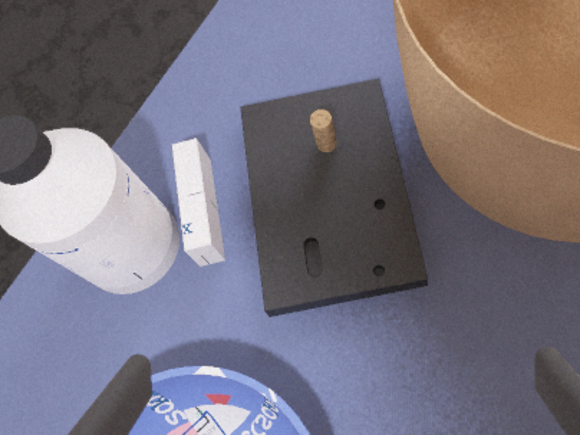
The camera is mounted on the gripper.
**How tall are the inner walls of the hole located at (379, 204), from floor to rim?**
roughly 0.8 cm

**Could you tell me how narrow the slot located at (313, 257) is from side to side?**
roughly 1.0 cm

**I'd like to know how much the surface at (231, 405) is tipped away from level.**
roughly 52°

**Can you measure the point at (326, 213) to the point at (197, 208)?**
roughly 8.0 cm

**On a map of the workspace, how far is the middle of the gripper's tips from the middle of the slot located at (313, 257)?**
roughly 10.5 cm

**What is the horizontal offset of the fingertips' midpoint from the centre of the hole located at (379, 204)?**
roughly 13.1 cm

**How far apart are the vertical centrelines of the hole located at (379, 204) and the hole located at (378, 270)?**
roughly 4.3 cm

